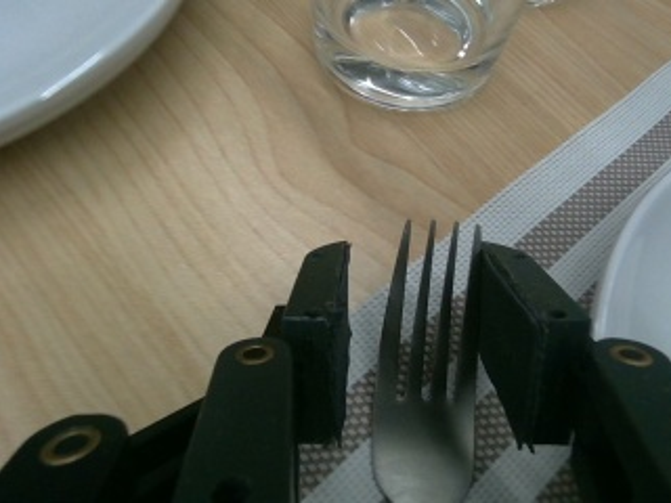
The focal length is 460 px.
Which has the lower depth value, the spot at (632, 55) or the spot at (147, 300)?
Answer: spot at (147, 300)
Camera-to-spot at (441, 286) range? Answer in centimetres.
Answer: 11.7
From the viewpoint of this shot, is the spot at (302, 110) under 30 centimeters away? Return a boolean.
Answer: True
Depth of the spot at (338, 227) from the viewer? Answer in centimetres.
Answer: 12.7
